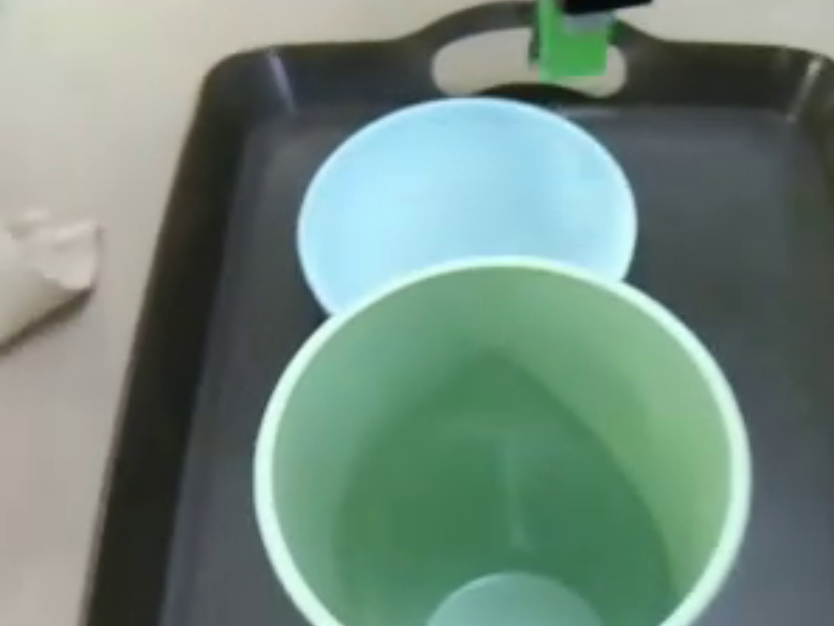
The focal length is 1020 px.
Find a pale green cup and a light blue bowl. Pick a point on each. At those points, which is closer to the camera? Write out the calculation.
Pale green cup: at (506, 475), depth ≈ 27.3 cm
Light blue bowl: at (450, 181), depth ≈ 35.7 cm
Comparison: 27.3 < 35.7
Closer: pale green cup
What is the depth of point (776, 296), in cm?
39.5
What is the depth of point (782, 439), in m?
0.36
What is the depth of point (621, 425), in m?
0.23
